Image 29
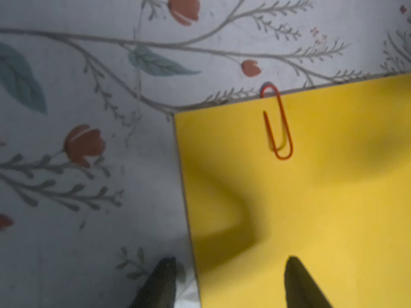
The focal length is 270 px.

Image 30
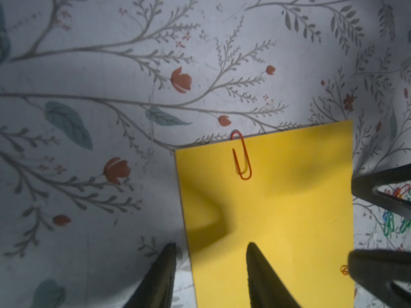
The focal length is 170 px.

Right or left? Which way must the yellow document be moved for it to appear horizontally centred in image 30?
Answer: left
